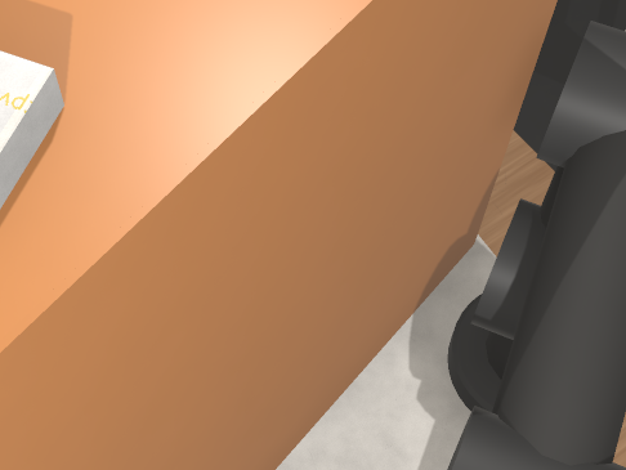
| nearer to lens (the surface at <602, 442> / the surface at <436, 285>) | the surface at <602, 442> |
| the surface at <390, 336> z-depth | 98.1cm |
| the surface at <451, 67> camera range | 63.7cm |
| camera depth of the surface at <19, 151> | 41.9cm |
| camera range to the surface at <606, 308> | 69.7cm |
